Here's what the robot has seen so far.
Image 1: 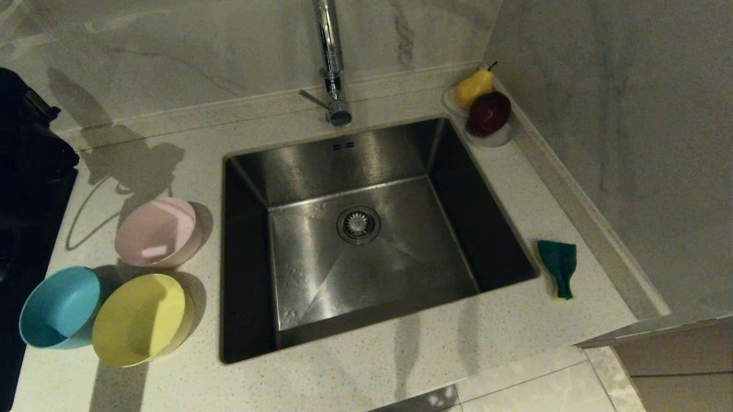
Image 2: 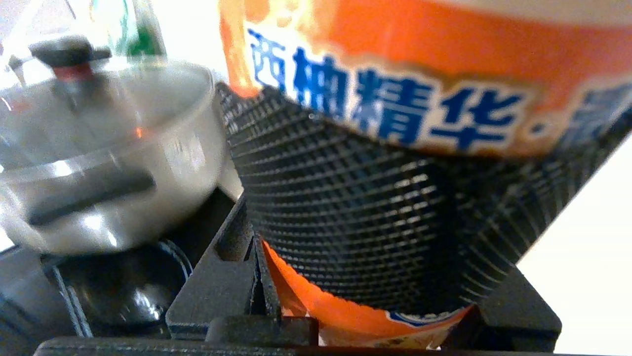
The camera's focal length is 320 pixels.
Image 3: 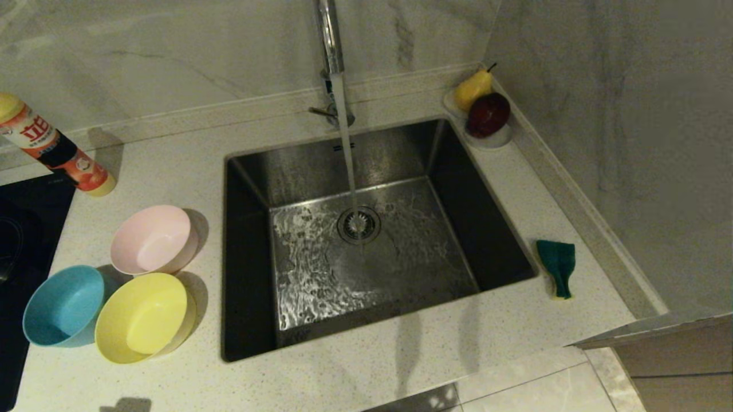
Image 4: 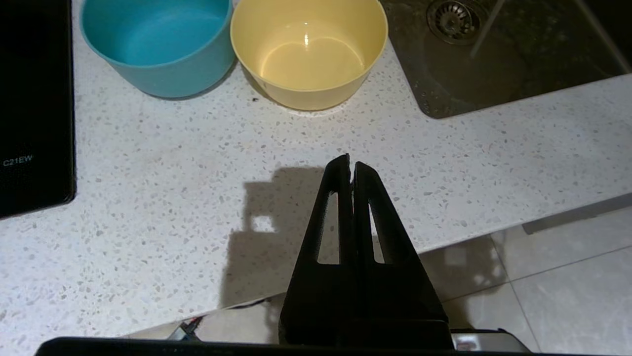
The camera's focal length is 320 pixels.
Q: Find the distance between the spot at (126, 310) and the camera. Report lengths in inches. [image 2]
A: 11.4 inches or so.
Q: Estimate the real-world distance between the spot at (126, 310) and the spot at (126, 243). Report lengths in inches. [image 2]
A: approx 2.6 inches
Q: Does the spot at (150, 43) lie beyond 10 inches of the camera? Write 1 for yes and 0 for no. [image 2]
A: 1
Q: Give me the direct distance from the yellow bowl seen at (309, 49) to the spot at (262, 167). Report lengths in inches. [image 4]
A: About 4.9 inches apart.
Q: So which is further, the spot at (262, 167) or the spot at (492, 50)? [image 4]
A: It's the spot at (492, 50).
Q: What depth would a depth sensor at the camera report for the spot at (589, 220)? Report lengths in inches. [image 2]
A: Approximately 7.9 inches.
